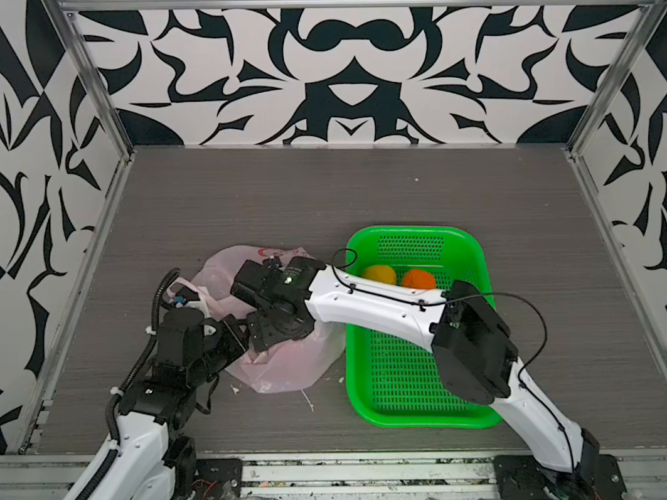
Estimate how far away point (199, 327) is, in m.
0.673
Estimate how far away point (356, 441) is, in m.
0.798
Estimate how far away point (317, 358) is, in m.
0.802
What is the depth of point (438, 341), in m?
0.521
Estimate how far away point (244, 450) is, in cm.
79.2
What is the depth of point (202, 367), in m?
0.707
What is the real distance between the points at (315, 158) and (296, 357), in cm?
59.1
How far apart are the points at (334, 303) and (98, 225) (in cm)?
79.0
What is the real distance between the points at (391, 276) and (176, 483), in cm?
49.9
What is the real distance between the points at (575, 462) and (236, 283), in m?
0.525
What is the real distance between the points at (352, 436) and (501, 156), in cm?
80.5
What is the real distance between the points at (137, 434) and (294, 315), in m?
0.230
